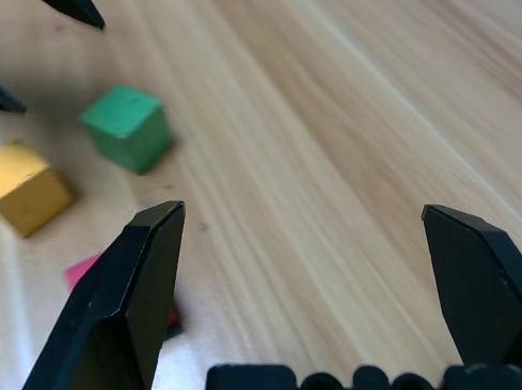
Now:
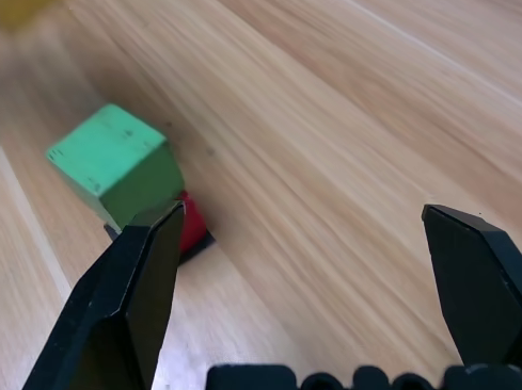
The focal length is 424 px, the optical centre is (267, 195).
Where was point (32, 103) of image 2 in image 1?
[45, 133]
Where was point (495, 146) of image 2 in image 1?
hidden
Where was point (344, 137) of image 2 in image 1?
[342, 240]
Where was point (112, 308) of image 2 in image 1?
on the gripper
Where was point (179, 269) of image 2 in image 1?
hidden
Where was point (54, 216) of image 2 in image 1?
[35, 265]
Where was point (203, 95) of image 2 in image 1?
[211, 159]
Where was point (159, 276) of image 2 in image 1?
on the gripper
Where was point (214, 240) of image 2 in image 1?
[182, 329]
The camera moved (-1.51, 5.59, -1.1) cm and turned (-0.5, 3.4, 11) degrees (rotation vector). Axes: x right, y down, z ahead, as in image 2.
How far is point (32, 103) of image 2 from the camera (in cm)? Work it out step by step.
Same point in image 1: (45, 133)
Lens distortion: small
Corrected for the turn = (45, 133) rotated by (0.5, -3.4, -11) degrees = (3, 175)
Shift in y = 175 - 103 = 72 px
Pixels from centre = 175 - 195 = -20 px
Depth = (focal length * move down - pixels from centre * move ahead) / shift = (424 * 5.59 - (-20) * (-1.1)) / 72 = (2370.16 - 22) / 72 = 2348.16 / 72 = 32.6 cm
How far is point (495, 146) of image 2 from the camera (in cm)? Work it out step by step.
Same point in image 1: hidden, so can't triangulate
Depth by eye: about 26.5 cm
